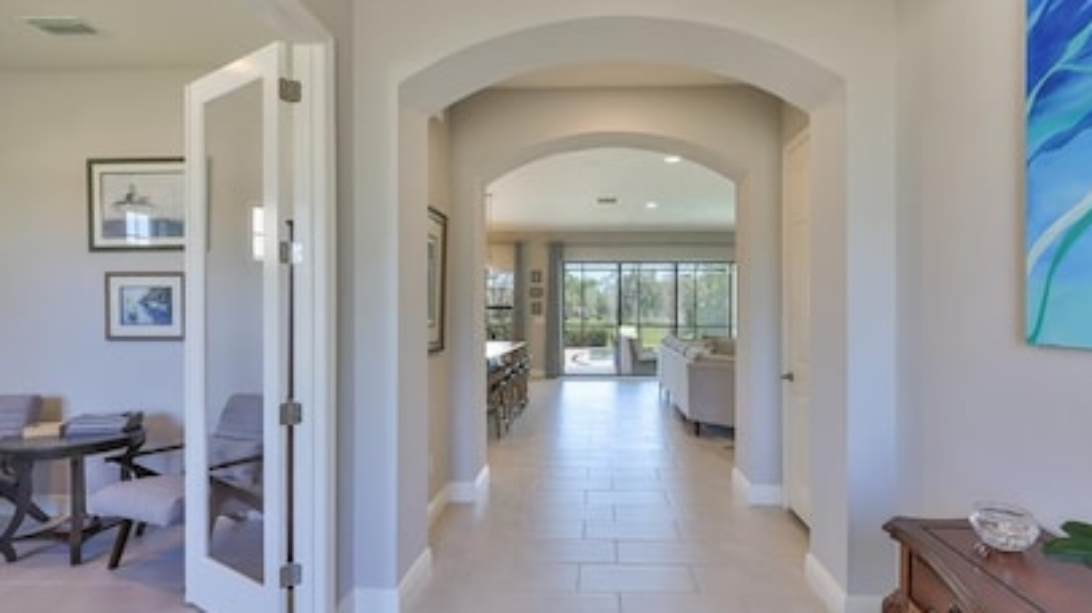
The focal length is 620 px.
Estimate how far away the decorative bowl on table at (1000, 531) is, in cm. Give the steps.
Edges: (967, 521), (1041, 530)
Real span ≈ 17.9 cm
Span in pixels = √((1041 − 967)² + (530 − 521)²) = 75 px
Distance = focal length × real span / span in pixels = 620 × 17.9 / 75 = 148.0 cm
